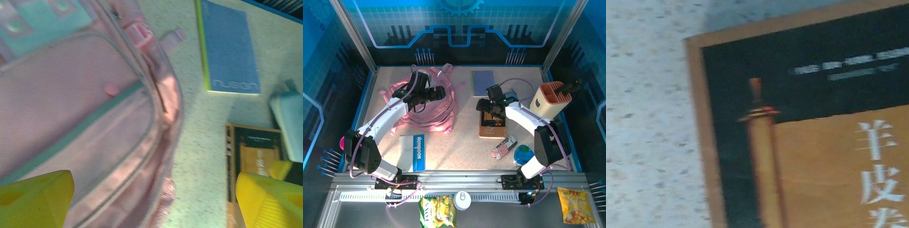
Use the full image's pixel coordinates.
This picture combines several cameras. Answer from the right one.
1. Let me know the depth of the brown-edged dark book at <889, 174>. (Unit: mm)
148 millimeters
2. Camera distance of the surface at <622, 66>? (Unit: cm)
19.4 centimeters
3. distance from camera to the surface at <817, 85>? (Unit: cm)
15.6 centimeters
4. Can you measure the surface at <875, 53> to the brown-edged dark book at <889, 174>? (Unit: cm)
4.7 centimeters
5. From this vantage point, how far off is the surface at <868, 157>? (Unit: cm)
15.0 centimeters
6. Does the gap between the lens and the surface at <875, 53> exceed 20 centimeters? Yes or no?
no
